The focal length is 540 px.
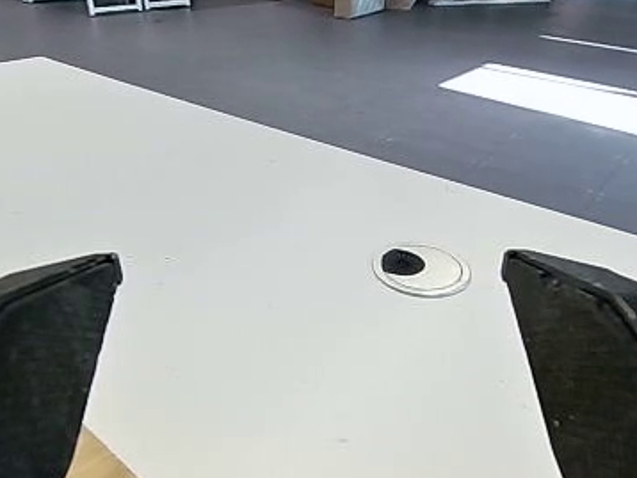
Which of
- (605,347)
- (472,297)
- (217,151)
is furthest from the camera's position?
(217,151)

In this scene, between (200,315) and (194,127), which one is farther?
(194,127)

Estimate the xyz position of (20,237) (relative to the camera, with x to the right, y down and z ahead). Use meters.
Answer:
(-0.198, -0.001, 0.353)

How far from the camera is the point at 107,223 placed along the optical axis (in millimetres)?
372

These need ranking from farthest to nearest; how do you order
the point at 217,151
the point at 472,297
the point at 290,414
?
the point at 217,151 → the point at 472,297 → the point at 290,414

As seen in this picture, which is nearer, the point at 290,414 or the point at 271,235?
the point at 290,414

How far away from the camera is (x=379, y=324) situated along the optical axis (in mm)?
287

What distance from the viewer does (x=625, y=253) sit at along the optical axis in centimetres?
35.6

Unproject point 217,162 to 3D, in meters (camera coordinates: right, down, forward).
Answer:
(-0.088, -0.067, 0.467)

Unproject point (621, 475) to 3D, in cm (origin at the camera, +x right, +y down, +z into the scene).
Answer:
(3.7, 2.9, 6.7)

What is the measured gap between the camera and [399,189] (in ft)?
1.43

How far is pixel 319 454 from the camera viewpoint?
217 millimetres

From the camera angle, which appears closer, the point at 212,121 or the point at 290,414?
the point at 290,414

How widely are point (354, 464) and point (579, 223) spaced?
0.874 feet

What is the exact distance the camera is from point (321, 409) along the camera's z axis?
0.24m

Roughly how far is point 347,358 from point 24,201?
0.28m

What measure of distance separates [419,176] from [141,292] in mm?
256

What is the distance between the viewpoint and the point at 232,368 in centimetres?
25.5

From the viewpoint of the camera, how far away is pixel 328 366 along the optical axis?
258mm

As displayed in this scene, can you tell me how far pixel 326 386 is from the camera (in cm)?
24.7

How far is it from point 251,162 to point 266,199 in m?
0.07

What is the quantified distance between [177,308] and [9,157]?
11.21 inches

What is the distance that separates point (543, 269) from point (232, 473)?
0.16 meters
